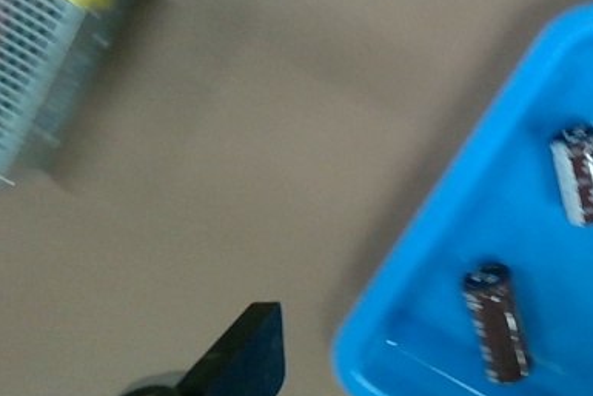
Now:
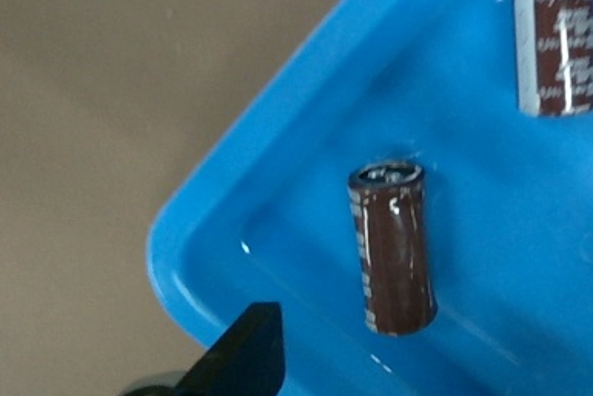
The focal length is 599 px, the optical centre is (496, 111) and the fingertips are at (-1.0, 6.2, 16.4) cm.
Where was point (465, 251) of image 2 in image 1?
[544, 316]
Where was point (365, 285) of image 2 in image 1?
[485, 353]
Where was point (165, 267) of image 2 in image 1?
[348, 368]
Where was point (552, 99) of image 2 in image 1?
[591, 214]
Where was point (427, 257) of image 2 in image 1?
[521, 327]
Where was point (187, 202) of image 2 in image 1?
[359, 323]
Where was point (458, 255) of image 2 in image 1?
[539, 320]
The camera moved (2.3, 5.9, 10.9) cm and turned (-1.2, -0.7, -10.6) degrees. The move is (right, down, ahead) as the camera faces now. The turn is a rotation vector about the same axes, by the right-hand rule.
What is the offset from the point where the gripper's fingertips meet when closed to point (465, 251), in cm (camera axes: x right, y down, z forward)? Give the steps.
Same point in image 1: (544, 316)
Lens distortion: small
Corrected for the turn = (544, 316) rotated by (1.2, 0.7, 10.6) degrees = (514, 308)
Disparity in y = 308 - 251 = 57 px
Pixels from centre = 308 - 111 = 197 px
Depth = (focal length · move down - pixels from centre · move ahead) / disparity = (599 · 5.9 - 197 · 10.9) / 57 = (3534.1 - 2147.3) / 57 = 1386.8 / 57 = 24.3 cm
Right of the camera = (x - centre x) · depth / focal length = (465 - 496) · 24.3 / 599 = -1.3 cm
Down from the camera = (y - centre y) · depth / focal length = (251 - 111) · 24.3 / 599 = 5.7 cm
Offset = (right, down, depth) - fingertips = (-1.3, 5.7, 24.3) - (-1.0, 6.2, 16.4) = (-0.3, -0.5, 7.9) cm
Would the fingertips close on that exact spot? no
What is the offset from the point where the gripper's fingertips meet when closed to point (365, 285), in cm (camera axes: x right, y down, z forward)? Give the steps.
Same point in image 1: (485, 353)
Lens distortion: small
Corrected for the turn = (485, 353) rotated by (1.2, 0.7, 10.6) degrees = (450, 333)
Disparity in x = 450 - 365 = 85 px
Pixels from centre = 450 - 496 = -46 px
Depth = (focal length · move right - pixels from centre · move ahead) / disparity = (599 · 2.3 - (-46) · 10.9) / 85 = (1377.7 - (-501.4)) / 85 = 1879.1 / 85 = 22.1 cm
Right of the camera = (x - centre x) · depth / focal length = (365 - 496) · 22.1 / 599 = -4.8 cm
Down from the camera = (y - centre y) · depth / focal length = (285 - 111) · 22.1 / 599 = 6.4 cm
Offset = (right, down, depth) - fingertips = (-4.8, 6.4, 22.1) - (-1.0, 6.2, 16.4) = (-3.8, 0.2, 5.7) cm
Would the fingertips close on that exact spot? no
